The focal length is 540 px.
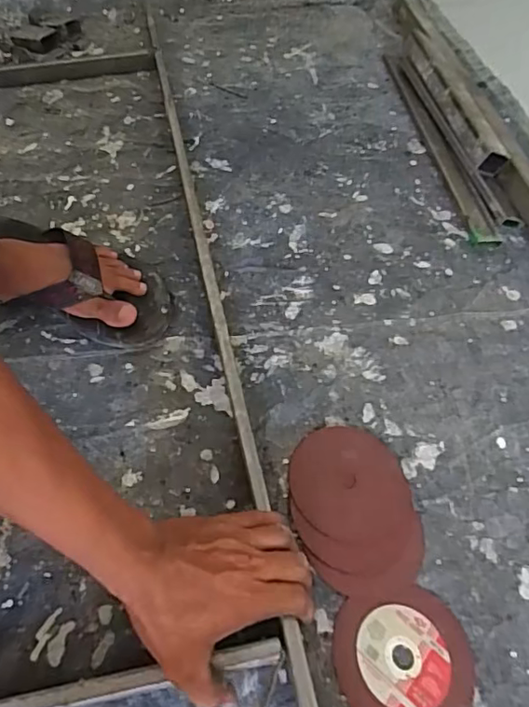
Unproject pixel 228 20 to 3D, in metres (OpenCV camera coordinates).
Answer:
(-0.070, -0.666, 1.004)

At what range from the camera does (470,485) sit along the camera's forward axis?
1.772ft

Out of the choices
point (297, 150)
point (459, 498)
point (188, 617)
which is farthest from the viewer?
point (297, 150)

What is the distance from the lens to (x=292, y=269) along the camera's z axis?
667mm

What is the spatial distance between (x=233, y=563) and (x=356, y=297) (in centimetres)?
34.0

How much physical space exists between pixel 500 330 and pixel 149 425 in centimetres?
39.9

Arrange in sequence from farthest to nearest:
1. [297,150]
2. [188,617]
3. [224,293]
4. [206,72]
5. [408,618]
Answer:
[206,72] → [297,150] → [224,293] → [408,618] → [188,617]

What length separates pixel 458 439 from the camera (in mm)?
563

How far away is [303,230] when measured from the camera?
0.700m

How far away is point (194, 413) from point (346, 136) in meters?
0.513

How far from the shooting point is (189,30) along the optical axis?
99.0cm

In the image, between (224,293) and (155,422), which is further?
(224,293)

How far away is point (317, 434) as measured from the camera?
55.5cm

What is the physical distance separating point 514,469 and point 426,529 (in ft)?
0.356

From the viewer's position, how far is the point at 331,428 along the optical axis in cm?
56.0

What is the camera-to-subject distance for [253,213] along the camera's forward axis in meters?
0.717

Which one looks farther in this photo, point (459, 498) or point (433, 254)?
point (433, 254)

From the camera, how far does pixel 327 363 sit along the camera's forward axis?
0.599 metres

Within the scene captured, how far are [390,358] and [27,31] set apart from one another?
2.938 ft

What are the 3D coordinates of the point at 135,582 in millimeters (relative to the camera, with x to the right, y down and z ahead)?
(-89, 153, 389)

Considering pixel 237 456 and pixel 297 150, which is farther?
pixel 297 150

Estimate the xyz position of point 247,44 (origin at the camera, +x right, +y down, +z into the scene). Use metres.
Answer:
(-0.031, -0.585, 0.961)

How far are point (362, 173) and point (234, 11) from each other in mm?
556
